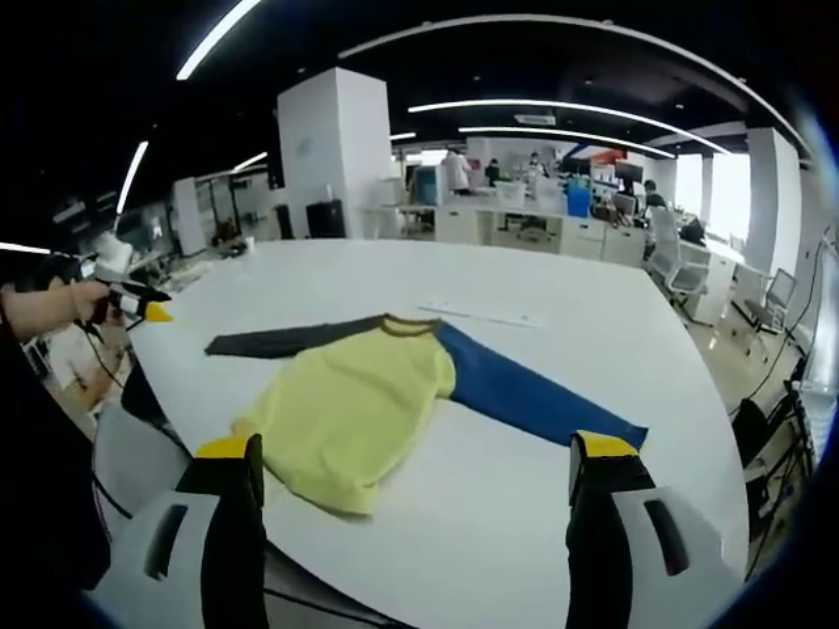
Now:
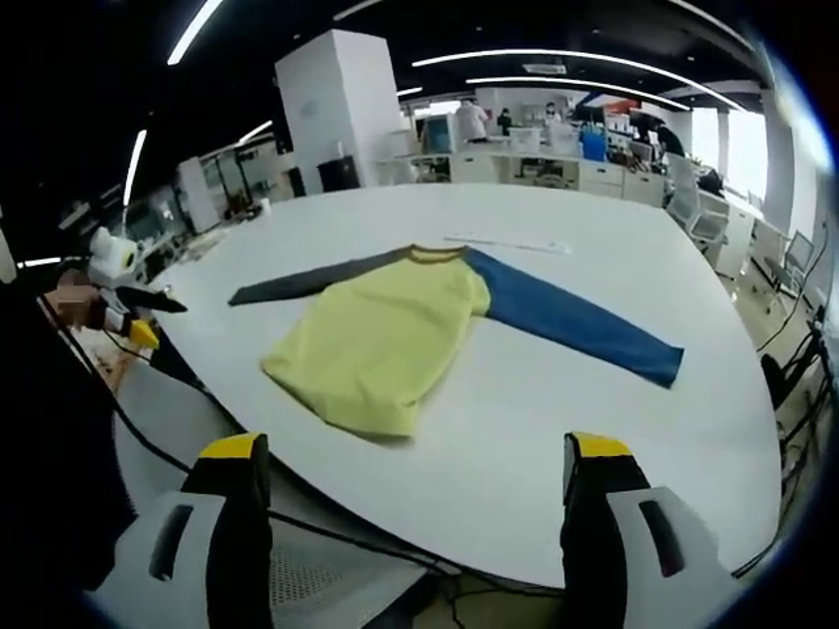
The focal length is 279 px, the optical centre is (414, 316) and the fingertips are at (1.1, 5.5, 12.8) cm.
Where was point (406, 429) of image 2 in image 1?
[365, 508]
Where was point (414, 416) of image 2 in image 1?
[374, 495]
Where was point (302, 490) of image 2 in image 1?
[268, 550]
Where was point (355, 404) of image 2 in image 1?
[319, 479]
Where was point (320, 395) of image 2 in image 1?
[287, 466]
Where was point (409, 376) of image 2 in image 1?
[370, 457]
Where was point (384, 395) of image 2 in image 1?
[346, 474]
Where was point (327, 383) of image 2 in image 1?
[293, 455]
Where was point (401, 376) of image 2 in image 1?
[363, 457]
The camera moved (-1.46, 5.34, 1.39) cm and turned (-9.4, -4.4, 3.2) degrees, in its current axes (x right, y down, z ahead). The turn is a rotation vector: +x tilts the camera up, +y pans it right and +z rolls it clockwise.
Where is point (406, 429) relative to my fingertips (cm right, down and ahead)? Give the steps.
Match in image 1: (365, 508)
Lens distortion: too large to triangulate
Depth by eye: about 27.1 cm
Right of the camera: about -0.8 cm
Down from the camera: about 11.7 cm
Offset = (right, down, depth) - fingertips = (-0.8, 11.7, 27.1) - (1.1, 5.5, 12.8) = (-1.9, 6.2, 14.3) cm
Between the fingers? no
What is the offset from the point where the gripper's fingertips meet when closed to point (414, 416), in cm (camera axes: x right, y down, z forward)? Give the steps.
Match in image 1: (374, 495)
Lens distortion: too large to triangulate
Depth by eye: about 28.3 cm
Right of the camera: about 0.1 cm
Down from the camera: about 10.7 cm
Offset = (right, down, depth) - fingertips = (0.1, 10.7, 28.3) - (1.1, 5.5, 12.8) = (-1.0, 5.2, 15.5) cm
Between the fingers? no
